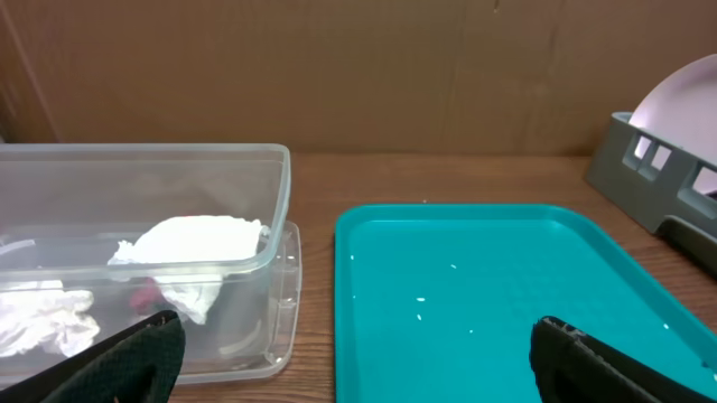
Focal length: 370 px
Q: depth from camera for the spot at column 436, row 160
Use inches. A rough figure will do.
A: 24
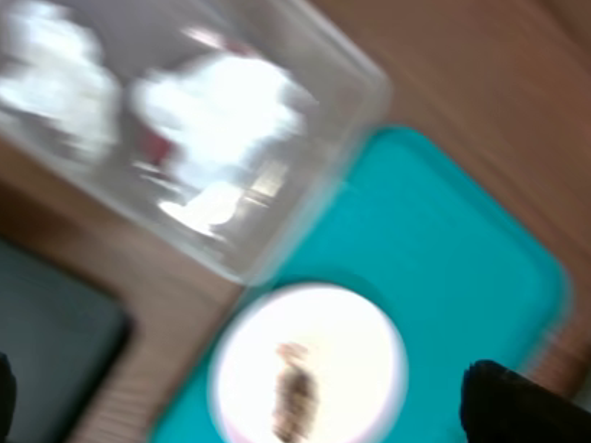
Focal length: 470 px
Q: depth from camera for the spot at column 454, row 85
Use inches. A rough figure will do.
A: 19
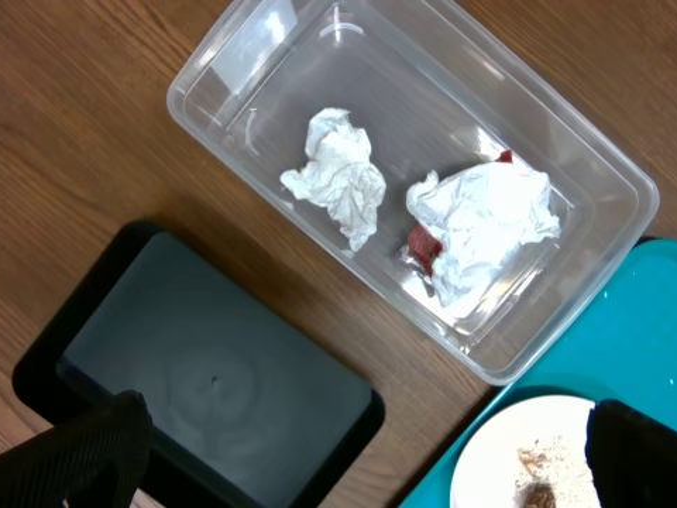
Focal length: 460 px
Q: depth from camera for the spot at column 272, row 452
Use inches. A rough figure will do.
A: 17
